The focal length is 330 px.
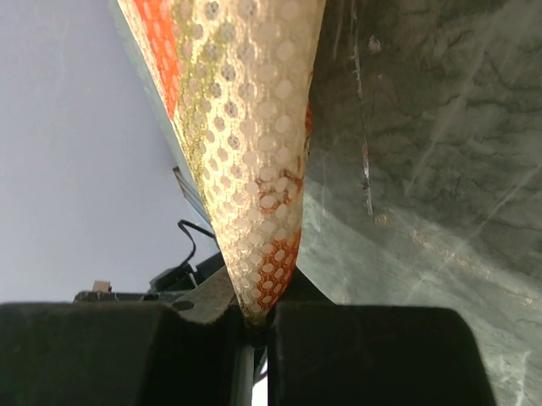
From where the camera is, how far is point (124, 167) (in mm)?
621

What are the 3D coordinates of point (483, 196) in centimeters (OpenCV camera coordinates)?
(6.7, -0.2, 10.8)

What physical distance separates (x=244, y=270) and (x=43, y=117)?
1.954 feet

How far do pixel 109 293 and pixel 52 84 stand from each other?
0.476 meters

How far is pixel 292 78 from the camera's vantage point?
0.065 m

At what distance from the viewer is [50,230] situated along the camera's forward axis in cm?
59.2

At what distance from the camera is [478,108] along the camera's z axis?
3.76 inches

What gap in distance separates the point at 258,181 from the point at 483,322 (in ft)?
0.400

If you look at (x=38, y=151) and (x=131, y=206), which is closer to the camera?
(x=38, y=151)

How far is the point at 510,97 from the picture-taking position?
0.087m

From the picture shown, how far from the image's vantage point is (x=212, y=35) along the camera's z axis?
0.061 m

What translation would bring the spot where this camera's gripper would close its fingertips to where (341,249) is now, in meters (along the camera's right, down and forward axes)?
(0.047, 0.013, 0.065)

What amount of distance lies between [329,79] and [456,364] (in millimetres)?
134

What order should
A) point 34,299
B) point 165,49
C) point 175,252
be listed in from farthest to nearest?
point 175,252
point 34,299
point 165,49

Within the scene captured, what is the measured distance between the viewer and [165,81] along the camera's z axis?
72 millimetres

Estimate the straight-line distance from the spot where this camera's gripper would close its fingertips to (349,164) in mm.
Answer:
56

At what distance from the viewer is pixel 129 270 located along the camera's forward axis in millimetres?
706

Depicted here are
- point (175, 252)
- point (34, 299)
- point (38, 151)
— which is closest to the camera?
point (38, 151)

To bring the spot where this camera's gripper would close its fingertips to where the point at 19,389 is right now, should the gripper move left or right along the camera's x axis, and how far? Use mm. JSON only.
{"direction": "left", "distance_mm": 17}

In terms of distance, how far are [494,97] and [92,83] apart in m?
0.604

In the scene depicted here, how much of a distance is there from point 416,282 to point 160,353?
155 mm

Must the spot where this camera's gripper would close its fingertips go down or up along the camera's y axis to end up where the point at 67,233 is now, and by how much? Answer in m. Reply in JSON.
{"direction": "down", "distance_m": 0.042}

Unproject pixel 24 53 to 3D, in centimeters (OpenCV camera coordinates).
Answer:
(-37.4, -21.8, 48.5)

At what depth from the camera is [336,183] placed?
0.592ft

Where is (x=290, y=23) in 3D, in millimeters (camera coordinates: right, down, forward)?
(2, -33, 61)

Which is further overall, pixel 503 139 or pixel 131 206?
pixel 131 206
